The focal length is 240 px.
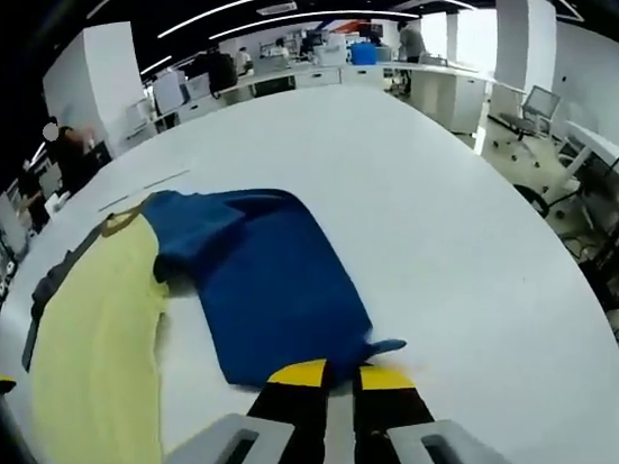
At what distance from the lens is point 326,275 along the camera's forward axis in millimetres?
169

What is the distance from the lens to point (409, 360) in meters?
0.12

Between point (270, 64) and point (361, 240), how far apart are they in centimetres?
358.6

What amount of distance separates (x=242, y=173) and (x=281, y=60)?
11.176 ft

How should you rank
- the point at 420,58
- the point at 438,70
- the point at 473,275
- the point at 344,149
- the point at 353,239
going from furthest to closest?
the point at 420,58
the point at 438,70
the point at 344,149
the point at 353,239
the point at 473,275

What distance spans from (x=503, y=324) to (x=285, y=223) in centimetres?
20.0

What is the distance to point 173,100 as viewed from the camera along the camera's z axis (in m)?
1.83

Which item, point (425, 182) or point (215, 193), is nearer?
point (425, 182)

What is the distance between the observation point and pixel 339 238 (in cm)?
20.3

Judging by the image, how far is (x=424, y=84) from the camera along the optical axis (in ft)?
7.82

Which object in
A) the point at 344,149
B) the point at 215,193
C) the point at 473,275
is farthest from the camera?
the point at 344,149

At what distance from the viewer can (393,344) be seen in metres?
0.12

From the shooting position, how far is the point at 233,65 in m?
1.80

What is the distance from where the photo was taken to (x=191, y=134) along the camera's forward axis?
2.134 feet

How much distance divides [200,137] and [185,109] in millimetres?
1837

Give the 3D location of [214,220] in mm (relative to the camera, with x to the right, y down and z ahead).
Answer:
(-97, -12, 227)

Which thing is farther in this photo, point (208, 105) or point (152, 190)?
point (208, 105)

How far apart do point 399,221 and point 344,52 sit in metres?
2.30

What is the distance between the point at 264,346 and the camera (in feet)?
0.44

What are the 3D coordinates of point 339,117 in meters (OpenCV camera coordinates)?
(0.059, -0.249, 0.468)

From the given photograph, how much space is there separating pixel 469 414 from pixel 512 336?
6.4 cm

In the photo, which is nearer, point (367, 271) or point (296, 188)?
point (367, 271)

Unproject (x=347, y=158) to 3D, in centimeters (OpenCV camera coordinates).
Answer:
(5.0, -10.0, 31.2)
